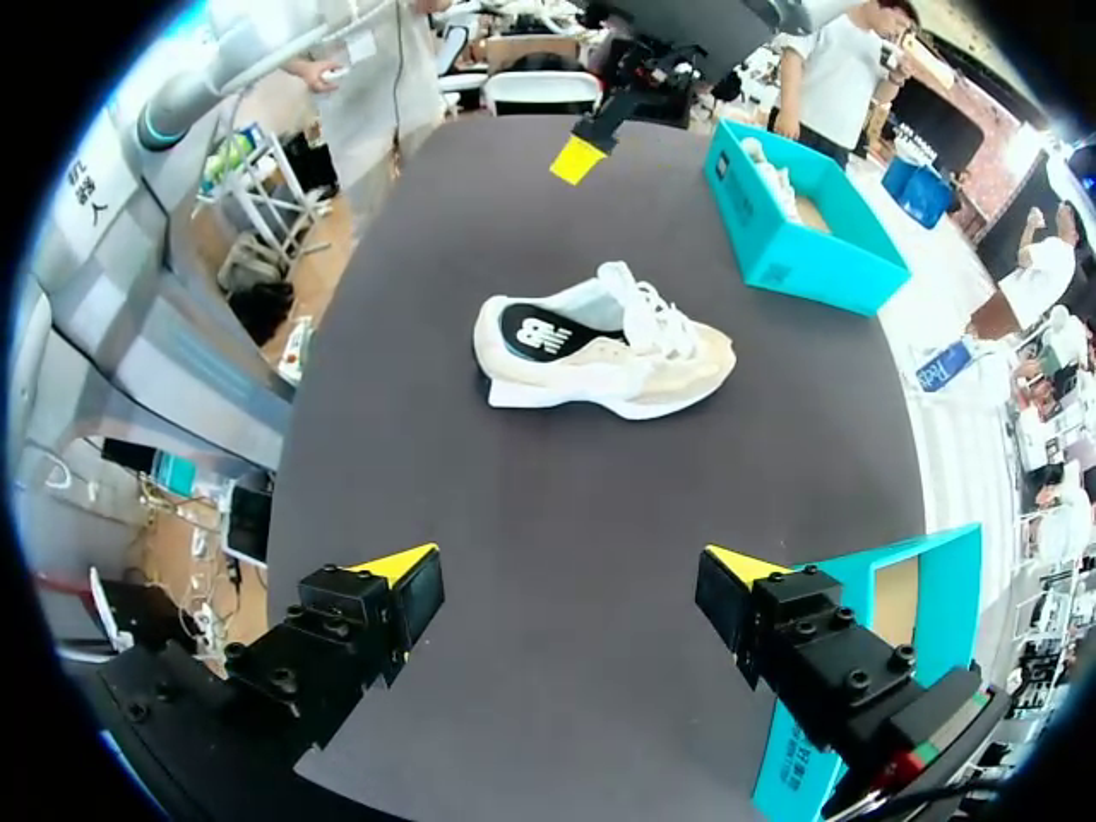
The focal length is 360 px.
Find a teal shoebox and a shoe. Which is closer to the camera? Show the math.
Teal shoebox: at (850, 269), depth ≈ 39.7 cm
Shoe: at (603, 341), depth ≈ 31.0 cm
Depths: 31.0 < 39.7
Answer: shoe
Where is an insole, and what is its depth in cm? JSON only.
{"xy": [538, 334], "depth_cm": 34.1}
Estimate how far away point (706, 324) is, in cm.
45.2
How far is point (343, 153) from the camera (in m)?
0.649
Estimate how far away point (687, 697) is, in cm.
29.5
